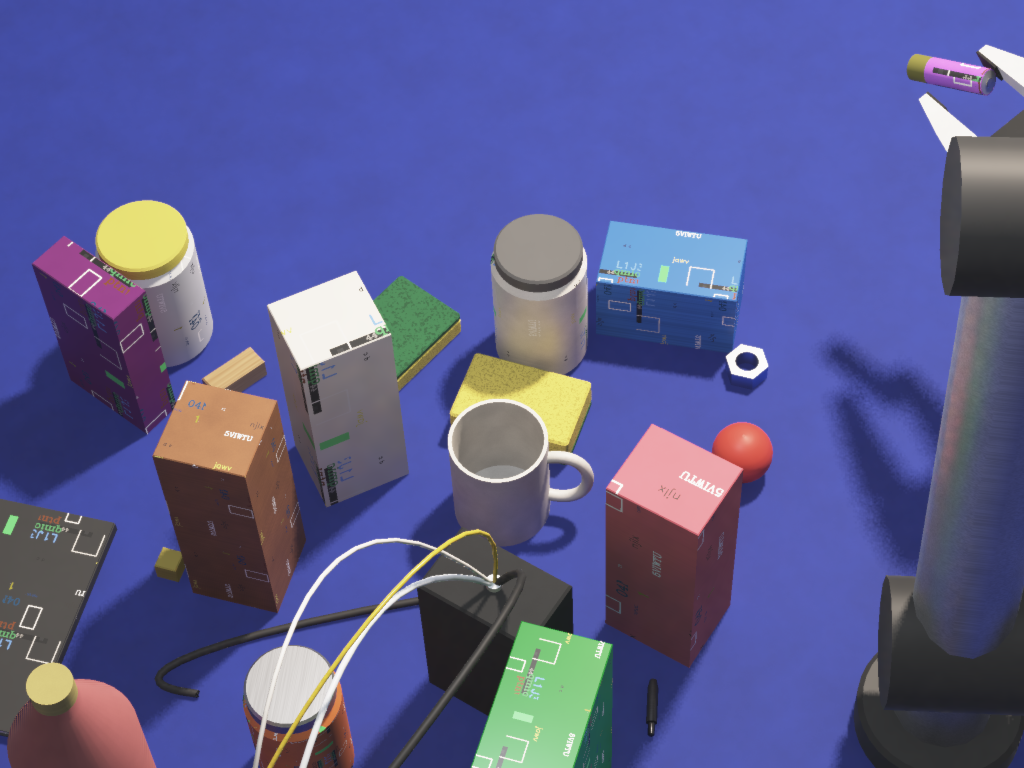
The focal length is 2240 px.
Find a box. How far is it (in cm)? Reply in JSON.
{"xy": [670, 286], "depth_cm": 188.7}
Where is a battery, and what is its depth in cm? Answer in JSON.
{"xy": [951, 74], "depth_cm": 174.0}
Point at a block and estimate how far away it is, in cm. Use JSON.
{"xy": [170, 564], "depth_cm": 181.4}
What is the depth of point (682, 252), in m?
1.907
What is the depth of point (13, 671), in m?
1.772
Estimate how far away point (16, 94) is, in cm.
213.9
